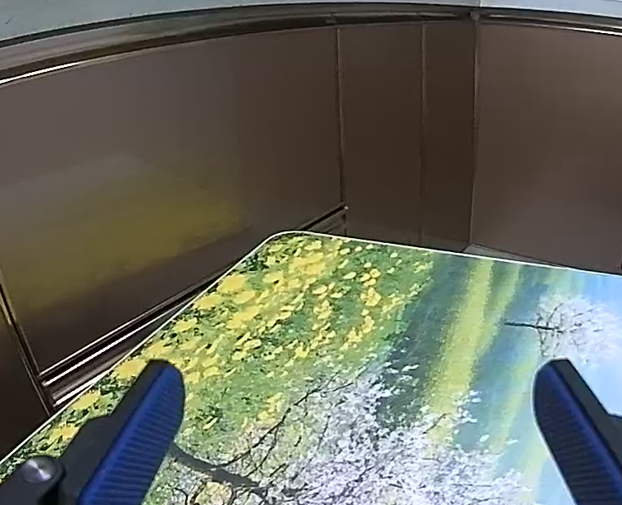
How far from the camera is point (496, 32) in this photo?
1.12 metres

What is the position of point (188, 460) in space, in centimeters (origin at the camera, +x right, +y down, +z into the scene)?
(-9.5, 15.7, 35.5)

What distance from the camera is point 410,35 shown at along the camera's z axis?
2.976ft

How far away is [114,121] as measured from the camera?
0.49 metres

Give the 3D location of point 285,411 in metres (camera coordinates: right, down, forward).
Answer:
(-0.022, 0.128, 0.398)

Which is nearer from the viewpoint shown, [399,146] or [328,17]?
[328,17]

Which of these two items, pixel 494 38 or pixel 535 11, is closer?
pixel 535 11

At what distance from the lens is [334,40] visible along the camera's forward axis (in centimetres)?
73.5

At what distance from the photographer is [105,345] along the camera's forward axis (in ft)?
1.79

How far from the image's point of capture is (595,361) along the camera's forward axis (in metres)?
0.40

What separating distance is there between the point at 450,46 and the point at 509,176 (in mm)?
396

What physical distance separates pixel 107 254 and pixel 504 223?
109.6cm

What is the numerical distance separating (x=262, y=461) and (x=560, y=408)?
11.71 inches

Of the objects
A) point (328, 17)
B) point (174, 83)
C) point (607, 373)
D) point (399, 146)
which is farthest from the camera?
point (399, 146)

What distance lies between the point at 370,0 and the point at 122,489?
828 mm

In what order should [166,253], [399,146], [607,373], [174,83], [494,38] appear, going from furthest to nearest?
[494,38]
[399,146]
[166,253]
[174,83]
[607,373]

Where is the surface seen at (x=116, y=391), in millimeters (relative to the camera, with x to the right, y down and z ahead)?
(-180, 128, 431)

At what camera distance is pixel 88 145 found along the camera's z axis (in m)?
0.47

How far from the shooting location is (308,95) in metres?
0.72

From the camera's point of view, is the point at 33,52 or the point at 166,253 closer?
the point at 33,52

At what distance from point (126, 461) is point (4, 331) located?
450 mm

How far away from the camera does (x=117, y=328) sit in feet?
1.83

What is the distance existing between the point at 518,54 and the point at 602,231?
19.67 inches
